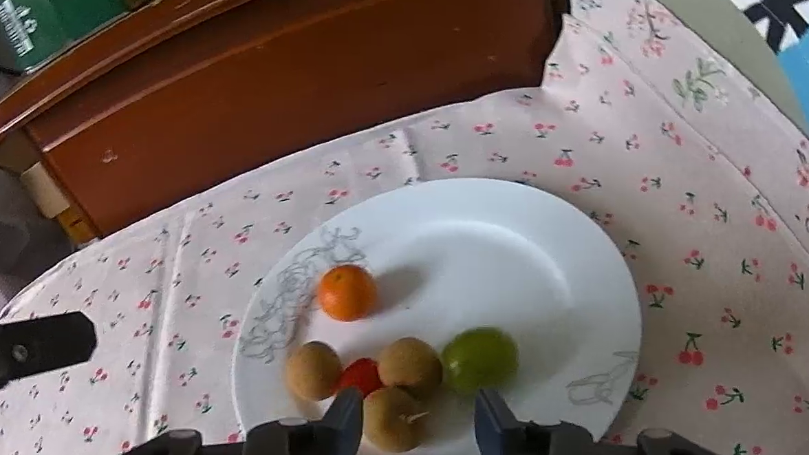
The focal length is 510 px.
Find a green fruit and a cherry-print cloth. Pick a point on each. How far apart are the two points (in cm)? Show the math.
Green fruit: pixel (481, 358), depth ≈ 20.7 cm
Cherry-print cloth: pixel (802, 349), depth ≈ 18.3 cm
Offset in the image plane ≈ 15.0 cm
Depth offset = 20.7 − 18.3 = 2.4 cm
Total distance = √(offset in the image plane² + depth offset²) = √(15.0² + 2.4²) = 15.2 cm
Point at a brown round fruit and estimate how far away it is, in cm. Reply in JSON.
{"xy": [313, 367], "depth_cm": 22.9}
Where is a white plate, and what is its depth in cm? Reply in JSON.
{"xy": [458, 255], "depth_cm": 28.4}
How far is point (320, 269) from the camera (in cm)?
29.6
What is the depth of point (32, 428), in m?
0.29
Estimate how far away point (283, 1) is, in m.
0.30
